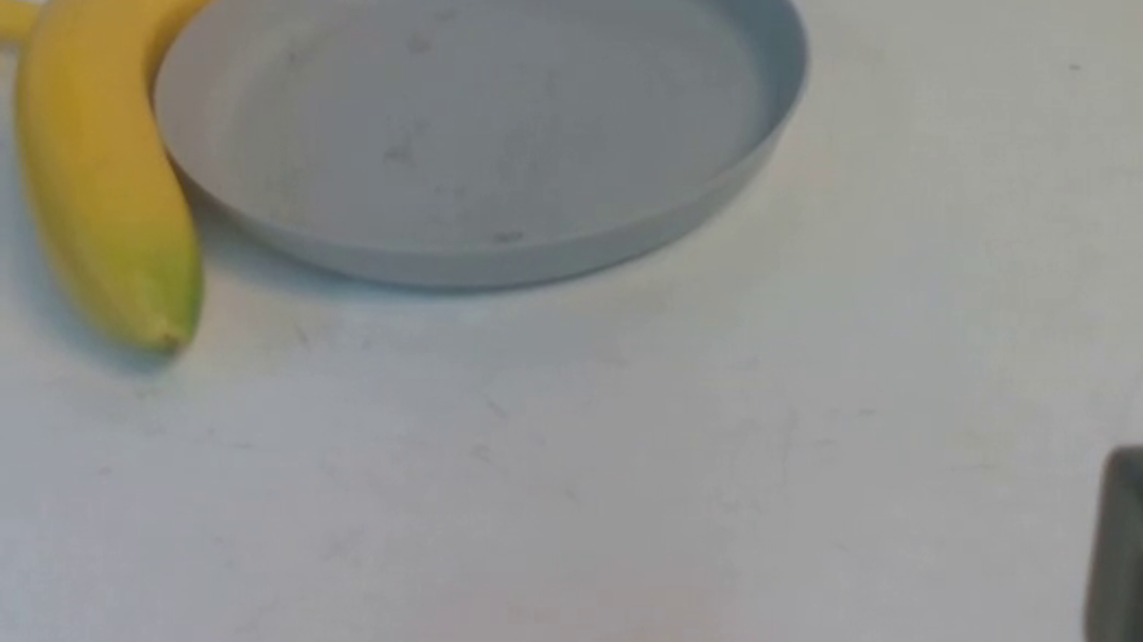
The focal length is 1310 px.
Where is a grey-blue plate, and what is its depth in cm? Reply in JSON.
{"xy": [474, 97], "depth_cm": 36.5}
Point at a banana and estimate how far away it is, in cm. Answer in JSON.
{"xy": [104, 196], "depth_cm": 29.6}
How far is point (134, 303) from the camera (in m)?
0.28
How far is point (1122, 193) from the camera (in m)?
0.34
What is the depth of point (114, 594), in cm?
24.9
